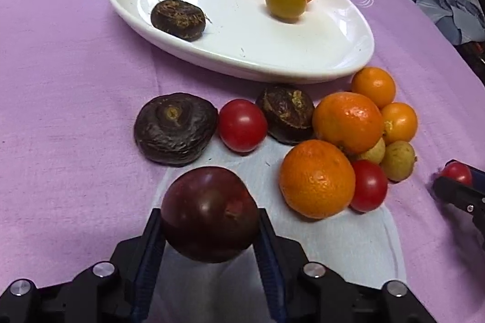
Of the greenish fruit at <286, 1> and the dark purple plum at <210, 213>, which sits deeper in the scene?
The greenish fruit
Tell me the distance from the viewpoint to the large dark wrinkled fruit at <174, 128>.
15.0 cm
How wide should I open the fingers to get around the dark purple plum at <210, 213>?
3.6 cm
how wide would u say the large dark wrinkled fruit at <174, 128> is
4.3 cm
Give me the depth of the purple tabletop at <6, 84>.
17.2 cm
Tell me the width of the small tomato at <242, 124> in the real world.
2.9 cm
